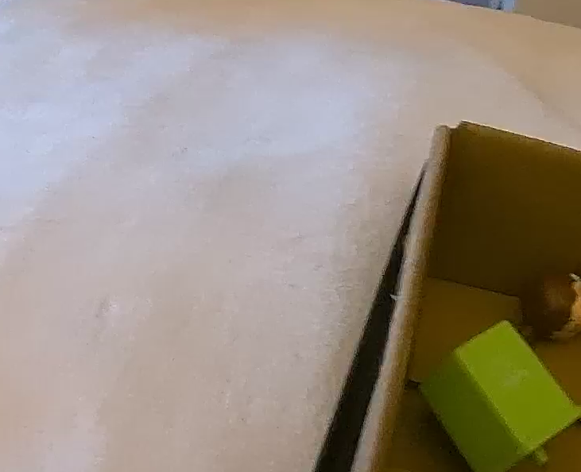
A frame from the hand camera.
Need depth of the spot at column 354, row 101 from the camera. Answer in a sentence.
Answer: Along the camera's viewing axis, the spot at column 354, row 101 is 45.3 cm out.
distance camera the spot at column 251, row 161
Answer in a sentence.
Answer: The camera is separated from the spot at column 251, row 161 by 39.4 cm.
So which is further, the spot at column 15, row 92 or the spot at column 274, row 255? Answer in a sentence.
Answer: Of the spot at column 15, row 92 and the spot at column 274, row 255, the one sitting further away is the spot at column 15, row 92.
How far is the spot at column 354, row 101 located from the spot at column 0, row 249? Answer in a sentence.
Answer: The real-world distance between the spot at column 354, row 101 and the spot at column 0, row 249 is approximately 27.6 cm.
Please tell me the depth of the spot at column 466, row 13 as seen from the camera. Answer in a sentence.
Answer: The estimated depth of the spot at column 466, row 13 from the camera is 60.1 cm.
